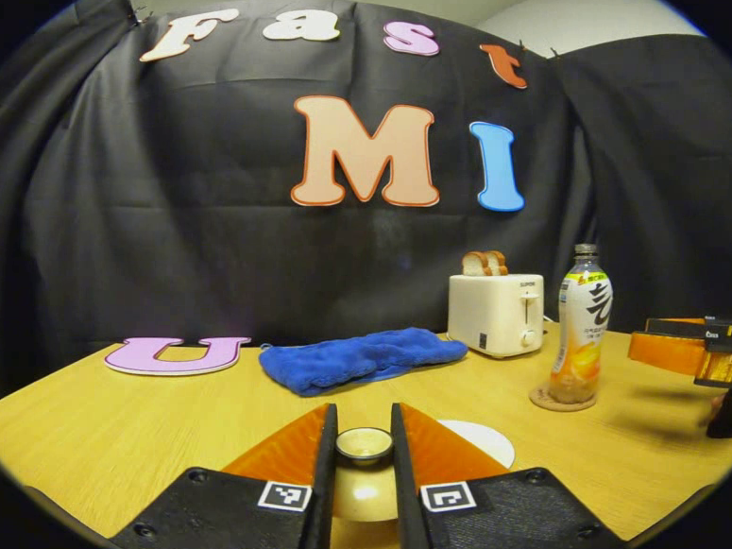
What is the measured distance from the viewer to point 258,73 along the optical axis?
59.2 centimetres

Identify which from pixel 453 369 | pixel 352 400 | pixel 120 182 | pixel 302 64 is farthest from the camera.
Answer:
pixel 302 64

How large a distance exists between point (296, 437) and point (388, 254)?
641mm

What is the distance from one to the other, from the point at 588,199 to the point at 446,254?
0.681 meters

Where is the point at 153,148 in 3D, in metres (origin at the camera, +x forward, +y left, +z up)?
(0.546, 0.524, 0.350)

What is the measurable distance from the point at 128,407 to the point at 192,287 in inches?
15.93

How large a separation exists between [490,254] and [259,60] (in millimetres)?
840

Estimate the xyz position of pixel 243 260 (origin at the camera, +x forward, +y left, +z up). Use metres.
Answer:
(0.635, 0.275, 0.036)

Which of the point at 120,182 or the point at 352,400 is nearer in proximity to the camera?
the point at 352,400

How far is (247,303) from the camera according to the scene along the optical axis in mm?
646

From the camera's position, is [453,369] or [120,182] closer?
[453,369]

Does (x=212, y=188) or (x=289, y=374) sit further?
(x=212, y=188)

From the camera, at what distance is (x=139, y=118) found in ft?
1.708

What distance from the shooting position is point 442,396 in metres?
0.361

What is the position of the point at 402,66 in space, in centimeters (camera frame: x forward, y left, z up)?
(70.8, -11.2, 71.6)

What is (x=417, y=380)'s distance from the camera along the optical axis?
0.431 metres

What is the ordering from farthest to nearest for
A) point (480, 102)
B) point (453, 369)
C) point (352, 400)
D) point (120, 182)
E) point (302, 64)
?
point (480, 102), point (302, 64), point (120, 182), point (453, 369), point (352, 400)

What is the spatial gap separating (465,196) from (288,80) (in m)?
0.602

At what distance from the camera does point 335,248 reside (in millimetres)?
693

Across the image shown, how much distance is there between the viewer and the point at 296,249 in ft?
2.190

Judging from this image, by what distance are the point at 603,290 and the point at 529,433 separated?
0.625ft

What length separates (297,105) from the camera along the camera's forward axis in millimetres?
619

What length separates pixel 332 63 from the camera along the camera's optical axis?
0.648m
